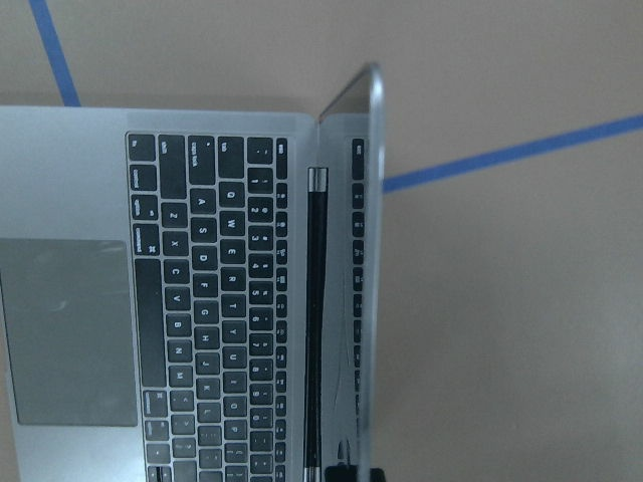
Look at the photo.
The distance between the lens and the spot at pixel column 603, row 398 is 13.8 inches.
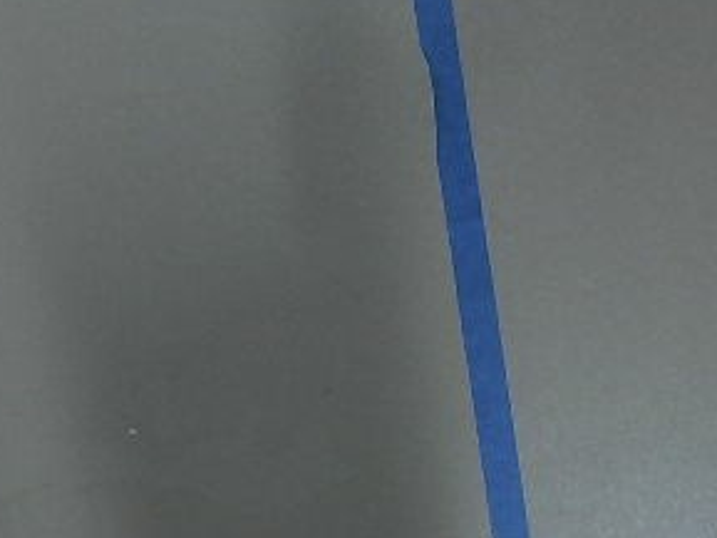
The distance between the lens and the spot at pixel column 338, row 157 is 12.2 inches.
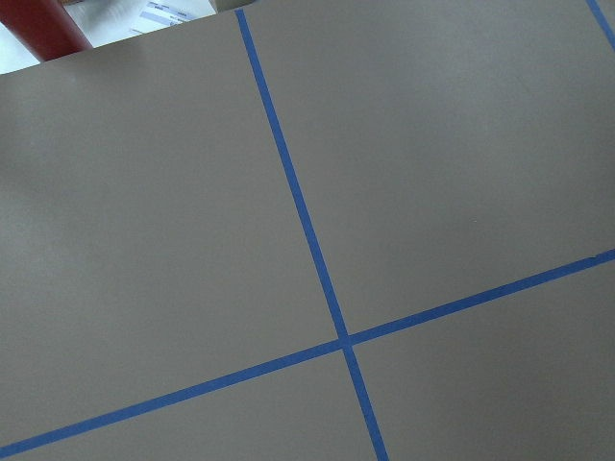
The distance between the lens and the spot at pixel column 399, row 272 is 17.7 inches.
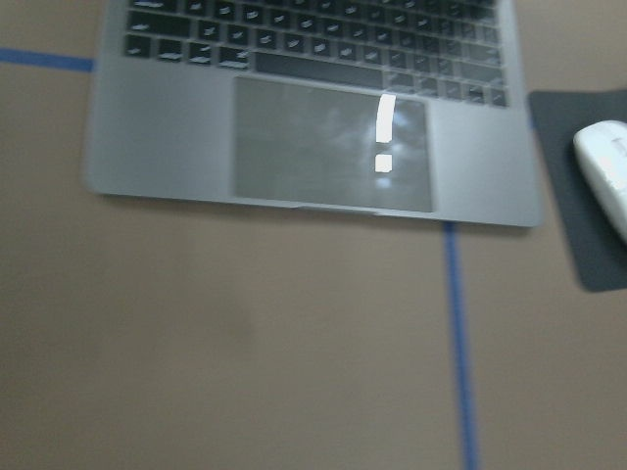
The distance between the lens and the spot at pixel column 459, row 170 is 12.5 inches.
